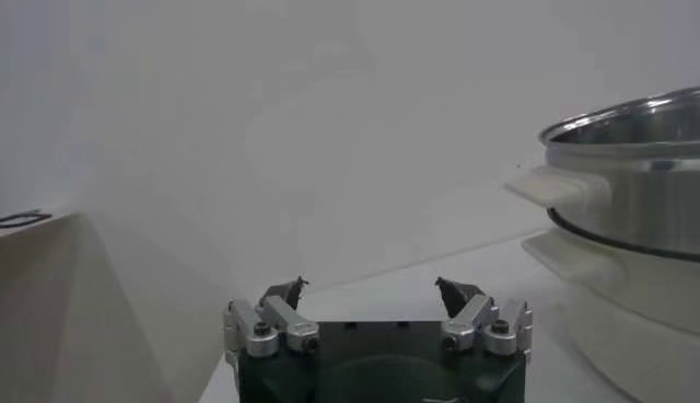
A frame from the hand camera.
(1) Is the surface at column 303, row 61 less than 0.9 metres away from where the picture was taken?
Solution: Yes
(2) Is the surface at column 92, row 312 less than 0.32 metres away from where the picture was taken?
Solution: No
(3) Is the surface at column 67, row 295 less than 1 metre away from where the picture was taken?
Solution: Yes
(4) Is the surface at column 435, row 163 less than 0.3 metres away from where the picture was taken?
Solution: No
